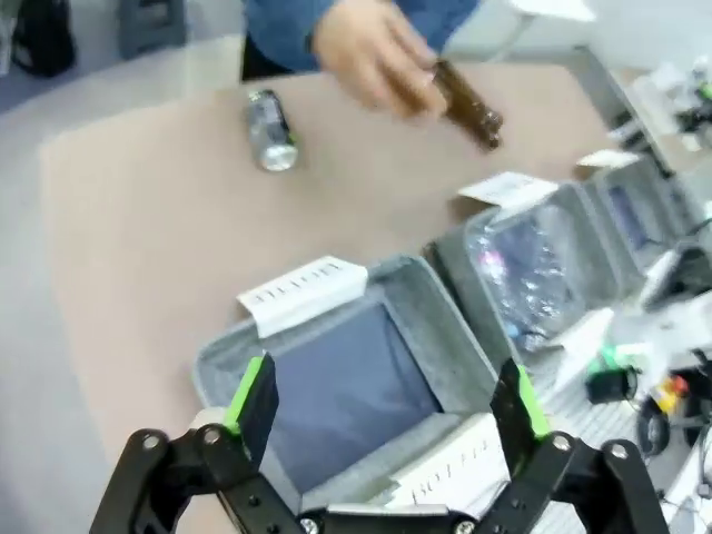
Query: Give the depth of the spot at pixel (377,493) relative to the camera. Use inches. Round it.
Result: 14 in
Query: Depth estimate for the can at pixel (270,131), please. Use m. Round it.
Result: 0.51 m
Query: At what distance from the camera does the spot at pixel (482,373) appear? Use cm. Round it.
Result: 44 cm
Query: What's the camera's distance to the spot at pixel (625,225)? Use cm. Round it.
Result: 77 cm
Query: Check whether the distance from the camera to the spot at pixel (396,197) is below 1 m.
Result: yes
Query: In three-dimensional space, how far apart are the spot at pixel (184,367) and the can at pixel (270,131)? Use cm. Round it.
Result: 32 cm
